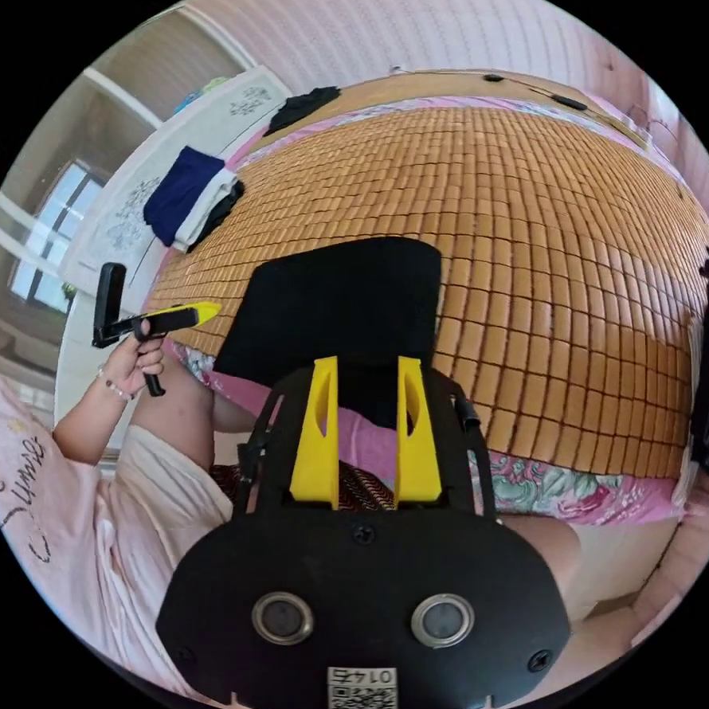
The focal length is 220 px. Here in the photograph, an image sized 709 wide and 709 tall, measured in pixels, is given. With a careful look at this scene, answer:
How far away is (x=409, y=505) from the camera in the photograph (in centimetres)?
5.6

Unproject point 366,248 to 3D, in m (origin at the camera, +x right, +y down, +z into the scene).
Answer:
(0.015, -0.135, 0.266)

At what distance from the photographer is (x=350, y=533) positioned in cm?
4.3

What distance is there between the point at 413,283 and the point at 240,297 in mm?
318

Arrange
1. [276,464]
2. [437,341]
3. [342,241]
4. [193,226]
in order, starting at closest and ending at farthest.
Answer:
[276,464] → [437,341] → [342,241] → [193,226]

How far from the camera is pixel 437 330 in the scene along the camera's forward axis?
0.211 m

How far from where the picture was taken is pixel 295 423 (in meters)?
0.081

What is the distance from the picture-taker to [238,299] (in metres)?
0.381

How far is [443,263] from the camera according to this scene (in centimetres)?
22.9

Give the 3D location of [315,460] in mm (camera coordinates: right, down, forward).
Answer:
(-13, 35, 68)

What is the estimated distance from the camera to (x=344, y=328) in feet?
0.795

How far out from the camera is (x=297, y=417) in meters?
0.083

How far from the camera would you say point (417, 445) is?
7.1cm

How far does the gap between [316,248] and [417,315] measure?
0.216 m

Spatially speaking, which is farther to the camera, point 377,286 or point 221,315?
point 221,315

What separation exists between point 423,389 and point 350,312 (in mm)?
169

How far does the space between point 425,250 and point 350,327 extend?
0.406 feet

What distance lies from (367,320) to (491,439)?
6.52 inches

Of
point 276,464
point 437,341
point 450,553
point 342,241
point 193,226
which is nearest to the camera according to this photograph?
point 450,553

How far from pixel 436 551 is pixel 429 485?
0.022 metres

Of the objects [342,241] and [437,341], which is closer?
[437,341]

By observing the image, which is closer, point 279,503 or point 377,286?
point 279,503

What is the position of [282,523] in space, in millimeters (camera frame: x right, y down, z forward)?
(-19, 42, 45)
